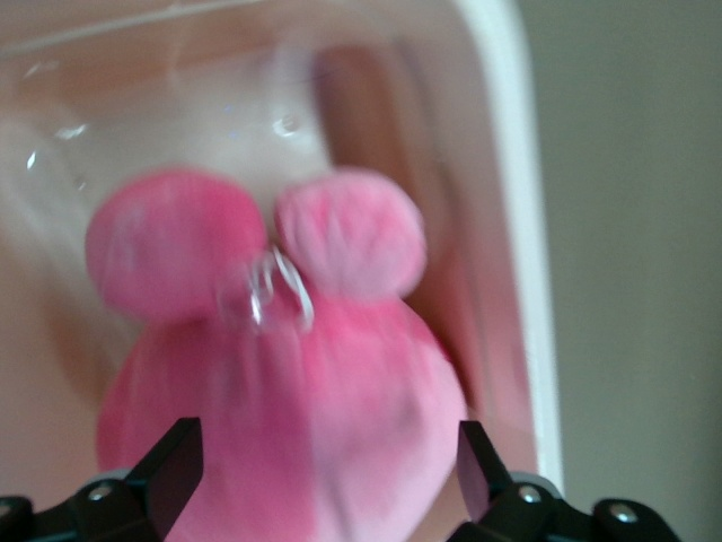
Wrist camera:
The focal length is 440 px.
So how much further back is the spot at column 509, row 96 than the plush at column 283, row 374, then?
0.094 metres
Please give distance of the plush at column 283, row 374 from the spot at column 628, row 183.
0.297 metres
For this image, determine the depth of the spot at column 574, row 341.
0.369 metres
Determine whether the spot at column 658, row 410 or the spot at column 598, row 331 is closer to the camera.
the spot at column 598, row 331
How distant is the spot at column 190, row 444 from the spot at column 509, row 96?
0.263 metres
